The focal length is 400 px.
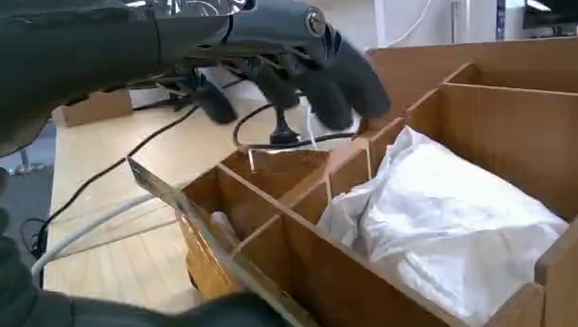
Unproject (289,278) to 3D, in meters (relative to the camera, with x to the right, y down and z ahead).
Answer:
(0.000, 0.050, 0.177)

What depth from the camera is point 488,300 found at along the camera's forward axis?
0.113 metres

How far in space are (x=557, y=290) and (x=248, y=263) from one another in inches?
4.16

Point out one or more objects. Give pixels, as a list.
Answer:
- crumpled white bag (445,224)
- thin card (252,286)

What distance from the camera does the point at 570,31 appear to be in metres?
2.217

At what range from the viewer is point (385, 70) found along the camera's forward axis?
260 mm

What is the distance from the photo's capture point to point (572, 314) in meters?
0.103

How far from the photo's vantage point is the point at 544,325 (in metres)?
0.097

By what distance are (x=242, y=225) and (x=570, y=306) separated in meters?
0.160

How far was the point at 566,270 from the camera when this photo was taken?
97 mm

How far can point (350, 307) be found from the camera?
0.446 feet

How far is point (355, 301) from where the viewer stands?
13.2cm

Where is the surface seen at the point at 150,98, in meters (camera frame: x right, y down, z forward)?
(-0.481, -0.228, 1.393)
